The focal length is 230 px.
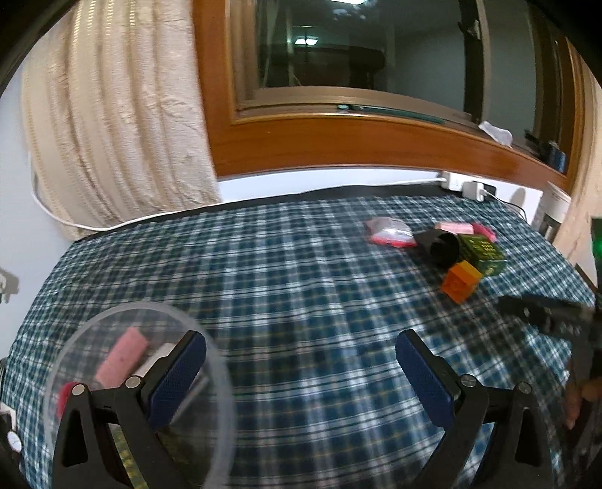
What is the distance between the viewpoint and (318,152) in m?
0.412

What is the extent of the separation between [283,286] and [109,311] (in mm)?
205

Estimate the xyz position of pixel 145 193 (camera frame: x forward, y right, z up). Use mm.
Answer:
(368, -313, 141)

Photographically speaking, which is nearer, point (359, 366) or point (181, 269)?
point (359, 366)

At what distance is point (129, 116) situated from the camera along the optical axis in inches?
9.72

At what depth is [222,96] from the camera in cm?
30.8

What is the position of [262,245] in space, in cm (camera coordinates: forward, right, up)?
(32.1, -5.7, 2.7)

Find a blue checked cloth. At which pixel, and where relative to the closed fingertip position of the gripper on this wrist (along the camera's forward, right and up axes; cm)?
(301, 282), offset (13.2, -0.1, 1.4)

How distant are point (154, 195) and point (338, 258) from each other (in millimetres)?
378

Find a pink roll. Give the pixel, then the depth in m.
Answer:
(120, 357), 0.155 m

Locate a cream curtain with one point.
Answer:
(112, 124)

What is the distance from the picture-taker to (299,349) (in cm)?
19.7

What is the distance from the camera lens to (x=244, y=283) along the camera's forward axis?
26.5 centimetres

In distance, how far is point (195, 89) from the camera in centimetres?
27.0

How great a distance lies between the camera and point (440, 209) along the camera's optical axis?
406 mm

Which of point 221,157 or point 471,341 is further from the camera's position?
point 221,157

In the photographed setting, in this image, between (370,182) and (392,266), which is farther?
(370,182)

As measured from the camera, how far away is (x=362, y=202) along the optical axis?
42.3 centimetres

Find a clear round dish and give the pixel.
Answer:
(214, 360)

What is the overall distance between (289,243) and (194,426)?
0.253 m

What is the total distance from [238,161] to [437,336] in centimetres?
42.2
